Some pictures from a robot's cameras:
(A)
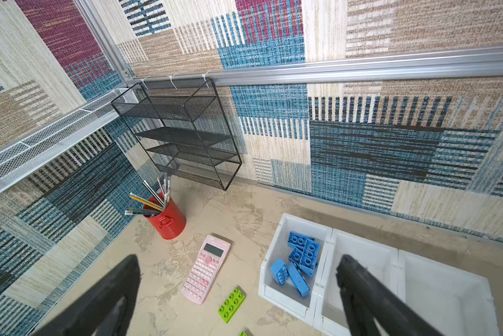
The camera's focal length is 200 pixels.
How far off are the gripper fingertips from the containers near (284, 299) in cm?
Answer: About 41.5 cm.
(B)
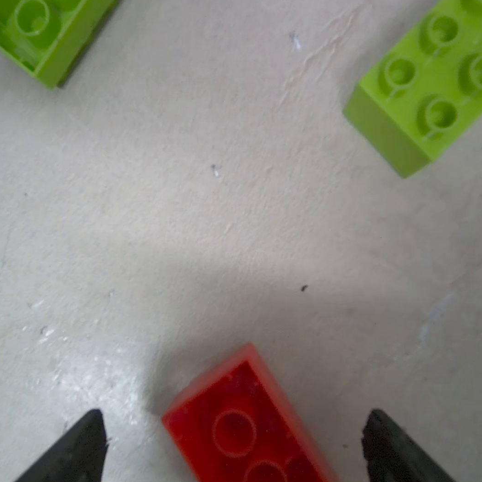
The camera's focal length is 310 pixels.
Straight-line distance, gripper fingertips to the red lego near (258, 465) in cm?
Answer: About 1.2 cm.
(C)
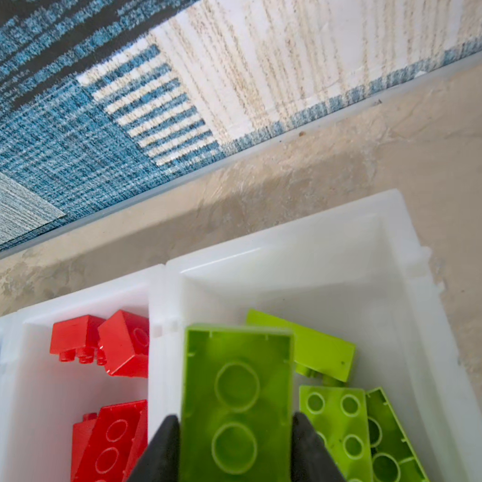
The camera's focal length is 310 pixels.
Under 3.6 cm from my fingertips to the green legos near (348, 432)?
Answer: No.
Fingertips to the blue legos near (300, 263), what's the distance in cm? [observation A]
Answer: About 42.9 cm.
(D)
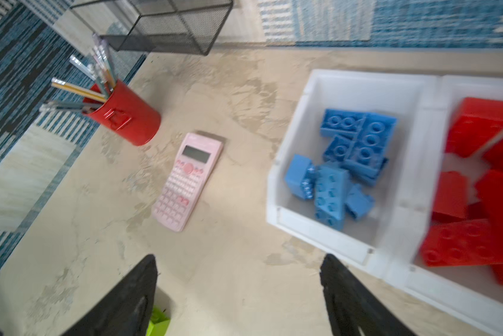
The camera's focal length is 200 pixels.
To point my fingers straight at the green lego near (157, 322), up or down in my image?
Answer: Down.
